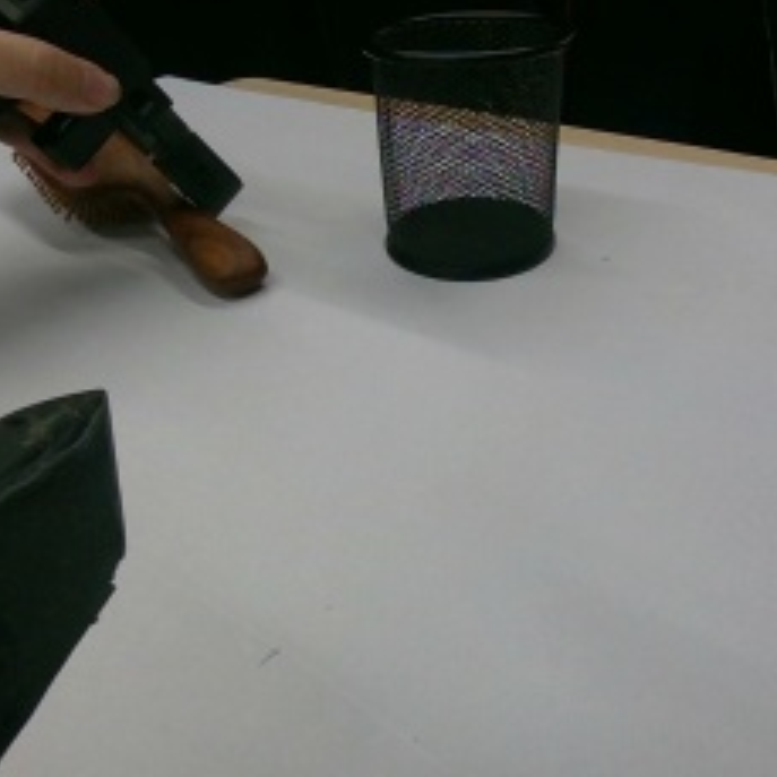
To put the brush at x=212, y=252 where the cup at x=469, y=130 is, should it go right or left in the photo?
right
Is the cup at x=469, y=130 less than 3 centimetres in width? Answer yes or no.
no
